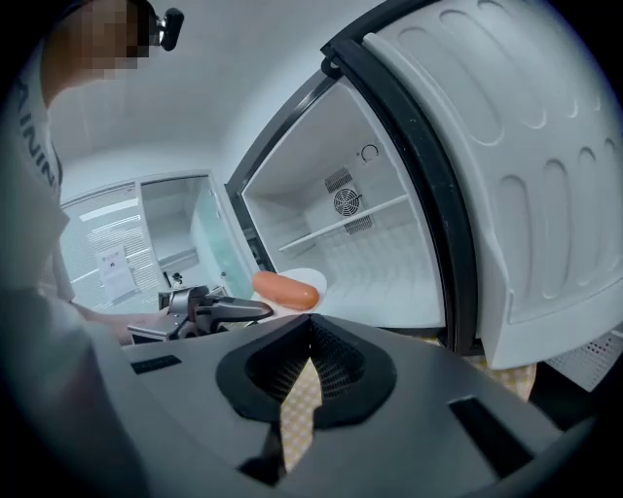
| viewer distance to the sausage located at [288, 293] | 18.3 centimeters |
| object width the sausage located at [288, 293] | 3.9 centimeters |
